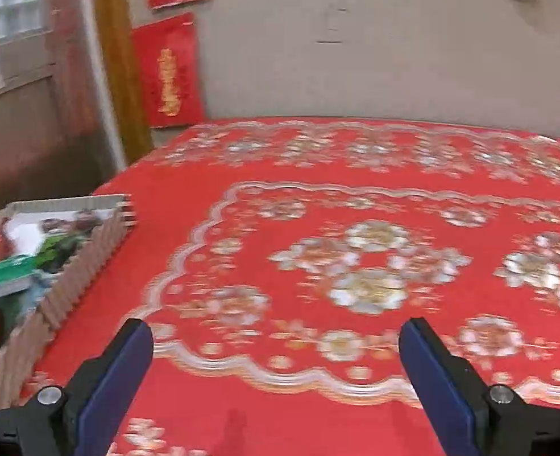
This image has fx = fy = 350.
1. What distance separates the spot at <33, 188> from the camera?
57 cm
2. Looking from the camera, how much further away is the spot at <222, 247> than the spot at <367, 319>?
9 cm
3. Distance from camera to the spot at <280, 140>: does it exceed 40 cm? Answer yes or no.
yes
